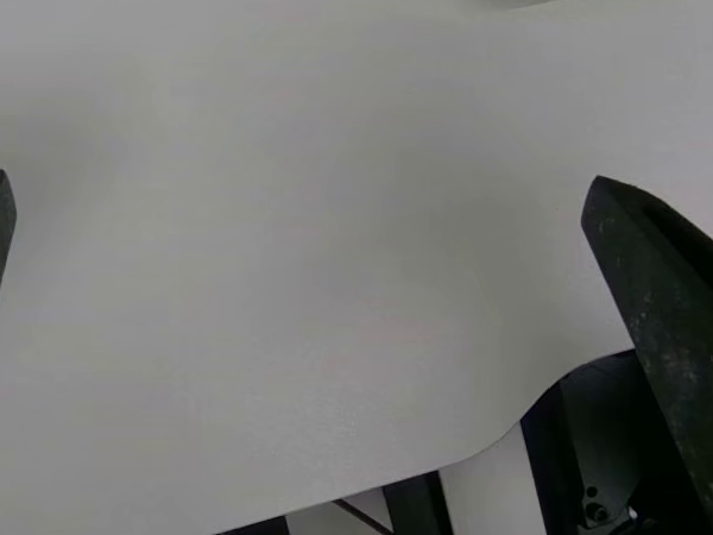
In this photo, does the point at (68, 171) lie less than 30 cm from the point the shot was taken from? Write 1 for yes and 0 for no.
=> 1
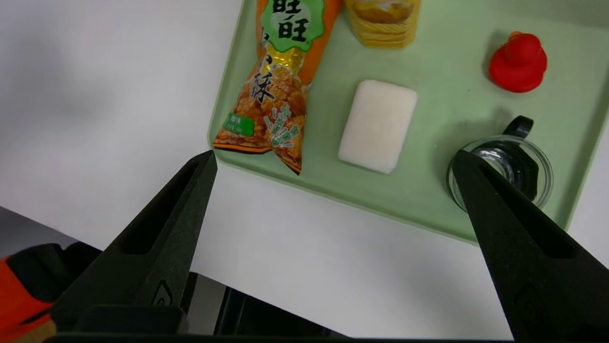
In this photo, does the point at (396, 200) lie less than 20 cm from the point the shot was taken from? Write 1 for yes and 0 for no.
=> 0
